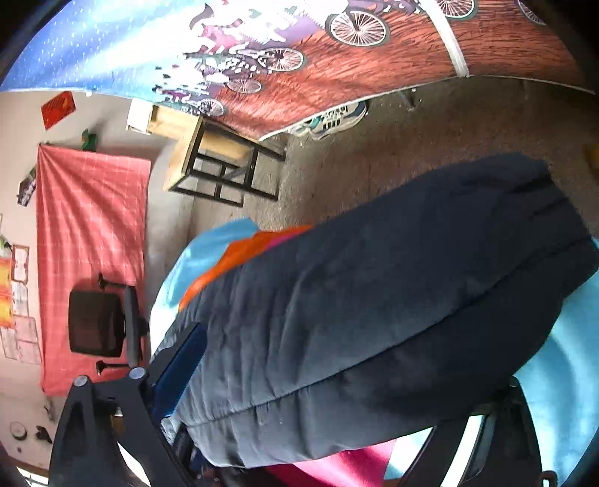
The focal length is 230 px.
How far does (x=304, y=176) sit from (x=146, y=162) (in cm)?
136.6

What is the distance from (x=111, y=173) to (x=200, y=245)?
1.572m

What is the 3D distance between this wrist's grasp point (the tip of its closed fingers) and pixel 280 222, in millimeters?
823

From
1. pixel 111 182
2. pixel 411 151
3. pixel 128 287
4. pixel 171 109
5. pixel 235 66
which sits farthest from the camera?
pixel 111 182

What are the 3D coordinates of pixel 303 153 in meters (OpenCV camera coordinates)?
(0.034, -0.439, 0.873)

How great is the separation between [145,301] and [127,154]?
118.7cm

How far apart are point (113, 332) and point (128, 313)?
38.6 centimetres

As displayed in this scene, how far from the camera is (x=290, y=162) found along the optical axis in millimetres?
930

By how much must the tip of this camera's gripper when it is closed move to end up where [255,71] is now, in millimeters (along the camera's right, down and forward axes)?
(-93, -475, 264)

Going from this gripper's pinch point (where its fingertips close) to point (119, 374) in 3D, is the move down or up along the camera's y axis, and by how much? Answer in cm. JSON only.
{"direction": "down", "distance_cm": 85.0}

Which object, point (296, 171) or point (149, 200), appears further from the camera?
point (149, 200)

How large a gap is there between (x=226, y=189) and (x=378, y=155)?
0.981 meters

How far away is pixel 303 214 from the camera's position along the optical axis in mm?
842

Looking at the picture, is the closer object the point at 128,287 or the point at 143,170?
the point at 128,287

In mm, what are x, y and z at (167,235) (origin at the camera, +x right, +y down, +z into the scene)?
(-1020, -203, 1640)

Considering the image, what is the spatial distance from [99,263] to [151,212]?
581mm

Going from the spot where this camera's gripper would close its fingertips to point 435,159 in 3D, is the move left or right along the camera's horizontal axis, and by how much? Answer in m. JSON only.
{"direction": "right", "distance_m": 0.377}

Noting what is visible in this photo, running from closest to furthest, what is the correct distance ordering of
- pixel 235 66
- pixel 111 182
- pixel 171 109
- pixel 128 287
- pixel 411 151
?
pixel 235 66, pixel 411 151, pixel 171 109, pixel 128 287, pixel 111 182

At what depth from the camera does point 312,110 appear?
1.835 ft

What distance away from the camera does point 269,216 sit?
0.985 m

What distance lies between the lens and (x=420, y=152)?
52.5 centimetres

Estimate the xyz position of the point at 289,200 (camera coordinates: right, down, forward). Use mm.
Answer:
(-24, -245, 908)

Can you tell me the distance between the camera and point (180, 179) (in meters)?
0.695

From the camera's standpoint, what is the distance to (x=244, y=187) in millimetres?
832

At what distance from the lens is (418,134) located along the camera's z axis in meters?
0.527

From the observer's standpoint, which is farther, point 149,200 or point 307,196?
point 149,200

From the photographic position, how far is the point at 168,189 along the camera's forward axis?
843mm
